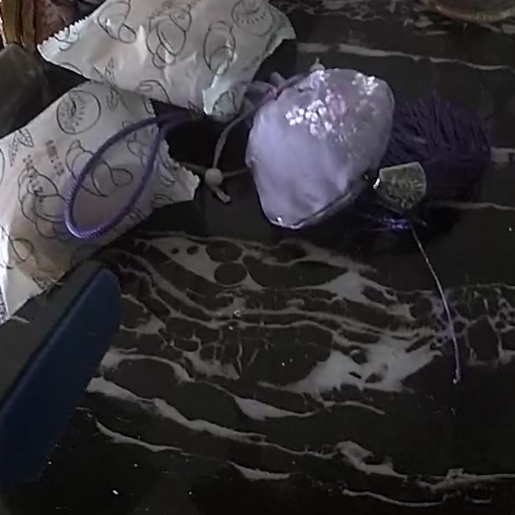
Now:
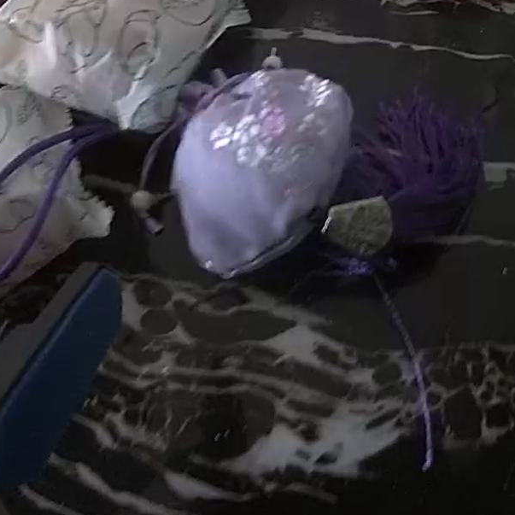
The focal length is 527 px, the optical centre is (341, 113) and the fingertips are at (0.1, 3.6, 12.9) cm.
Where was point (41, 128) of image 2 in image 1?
[128, 115]
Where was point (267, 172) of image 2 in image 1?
[334, 142]
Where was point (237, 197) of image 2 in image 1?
[308, 163]
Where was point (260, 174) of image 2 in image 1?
[327, 144]
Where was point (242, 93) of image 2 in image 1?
[303, 87]
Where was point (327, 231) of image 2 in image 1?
[377, 188]
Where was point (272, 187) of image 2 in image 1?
[337, 153]
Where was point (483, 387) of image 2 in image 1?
[498, 318]
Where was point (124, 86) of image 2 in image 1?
[207, 80]
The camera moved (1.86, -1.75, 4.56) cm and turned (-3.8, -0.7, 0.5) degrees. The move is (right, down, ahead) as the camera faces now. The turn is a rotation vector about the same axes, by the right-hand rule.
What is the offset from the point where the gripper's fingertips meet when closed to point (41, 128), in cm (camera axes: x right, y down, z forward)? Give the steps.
Same point in image 1: (128, 115)
Lens distortion: too large to triangulate
Depth ≈ 16.2 cm
Right of the camera ≈ -10.4 cm
Down from the camera ≈ 0.5 cm
Offset = (right, down, depth) - fingertips = (-10.4, 0.5, 16.2) - (0.1, 3.6, 12.9) = (-10.5, -3.1, 3.3) cm
Between the fingers? no
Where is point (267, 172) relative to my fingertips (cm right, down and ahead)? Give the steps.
Same point in image 1: (334, 142)
Lens distortion: small
Corrected for the turn = (334, 142) rotated by (3.8, 0.7, -0.5) degrees = (341, 107)
Disparity in x = 341 - 267 = 74 px
Pixels from centre = 341 - 341 = 0 px
Depth = (focal length · move right - pixels from centre · move ahead) / disparity = (527 · 1.86 - 0 · 4.56) / 74 = (980.22 - 0) / 74 = 980.22 / 74 = 13.2 cm
Right of the camera = (x - centre x) · depth / focal length = (267 - 341) · 13.2 / 527 = -1.9 cm
Down from the camera = (y - centre y) · depth / focal length = (172 - 113) · 13.2 / 527 = 1.5 cm
Offset = (right, down, depth) - fingertips = (-1.9, 1.5, 13.2) - (0.1, 3.6, 12.9) = (-2.0, -2.1, 0.3) cm
Between the fingers? no
